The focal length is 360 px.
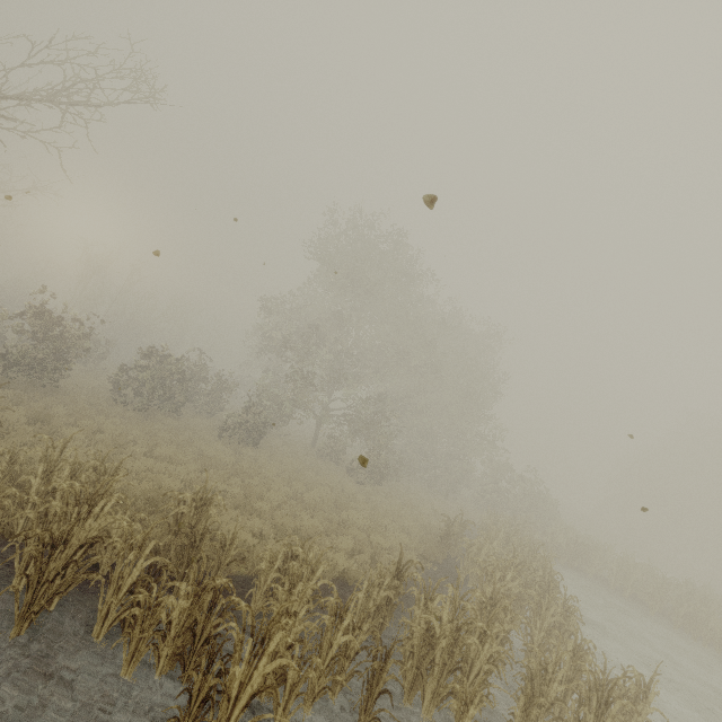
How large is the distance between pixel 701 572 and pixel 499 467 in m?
24.6

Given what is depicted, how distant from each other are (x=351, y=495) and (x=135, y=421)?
33.5 ft

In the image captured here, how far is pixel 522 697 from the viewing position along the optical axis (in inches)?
222

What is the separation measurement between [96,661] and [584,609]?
680 inches

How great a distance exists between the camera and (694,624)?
16109 mm

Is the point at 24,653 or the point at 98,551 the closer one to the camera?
the point at 24,653

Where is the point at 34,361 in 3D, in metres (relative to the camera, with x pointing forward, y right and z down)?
(14.57, -13.18, 0.02)

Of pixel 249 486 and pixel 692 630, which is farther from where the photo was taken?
pixel 692 630

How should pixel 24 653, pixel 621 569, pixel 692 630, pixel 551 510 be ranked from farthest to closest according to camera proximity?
pixel 551 510, pixel 621 569, pixel 692 630, pixel 24 653

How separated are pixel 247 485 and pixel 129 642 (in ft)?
23.1

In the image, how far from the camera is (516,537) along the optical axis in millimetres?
15945

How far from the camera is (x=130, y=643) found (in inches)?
187

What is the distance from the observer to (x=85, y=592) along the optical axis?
5.90 meters

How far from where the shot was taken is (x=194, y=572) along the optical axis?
503cm

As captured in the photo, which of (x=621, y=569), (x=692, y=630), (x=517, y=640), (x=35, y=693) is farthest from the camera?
(x=621, y=569)

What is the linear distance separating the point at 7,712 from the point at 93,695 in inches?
31.4

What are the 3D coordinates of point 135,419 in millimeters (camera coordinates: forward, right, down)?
(16047, -10004, 2583)

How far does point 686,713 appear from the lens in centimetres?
951

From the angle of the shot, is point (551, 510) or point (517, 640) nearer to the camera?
point (517, 640)

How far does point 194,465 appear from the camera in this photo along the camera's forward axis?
42.7 ft

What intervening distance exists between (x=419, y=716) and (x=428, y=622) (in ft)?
4.56

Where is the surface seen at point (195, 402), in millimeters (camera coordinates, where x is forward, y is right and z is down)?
(23938, -10959, 2730)
